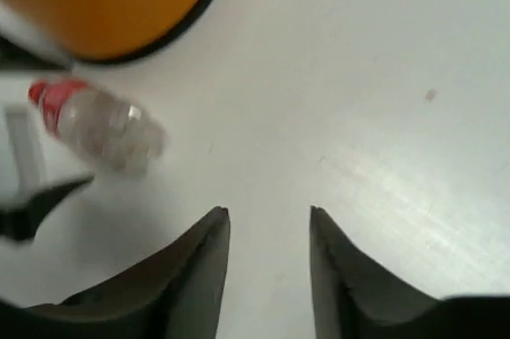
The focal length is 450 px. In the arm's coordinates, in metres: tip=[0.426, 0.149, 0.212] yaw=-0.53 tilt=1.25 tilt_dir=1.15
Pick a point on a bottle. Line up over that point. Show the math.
Bottle: pixel (108, 129)
Spot straight below the gripper: (360, 279)
Offset right in the picture ≈ -0.193 m
Offset up in the picture ≈ 0.118 m
Picture right, in the arm's axes = (cos(yaw), sin(yaw)) = (cos(-0.53), sin(-0.53)) = (0.863, -0.506)
Picture up, in the arm's axes = (-sin(yaw), cos(yaw)) = (0.506, 0.863)
Move = offset right × picture right + offset up × picture up = -0.193 × (0.863, -0.506) + 0.118 × (0.506, 0.863) = (-0.107, 0.199) m
Target = tip + move = (0.426, 0.149) + (-0.107, 0.199) = (0.319, 0.348) m
Distance to move = √((-0.107)² + 0.199²) = 0.226 m
Lined up already (within 0.02 m)? 0.226 ≥ 0.02, so no
